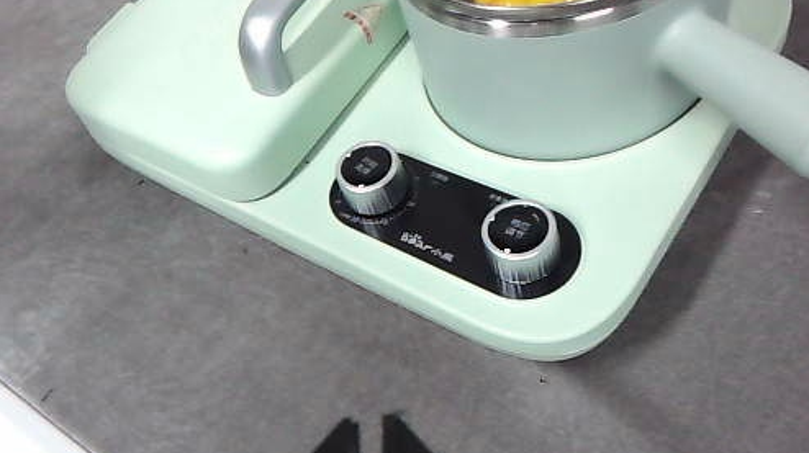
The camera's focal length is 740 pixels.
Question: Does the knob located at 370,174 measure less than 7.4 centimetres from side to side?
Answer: yes

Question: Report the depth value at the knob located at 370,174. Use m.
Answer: 0.363 metres

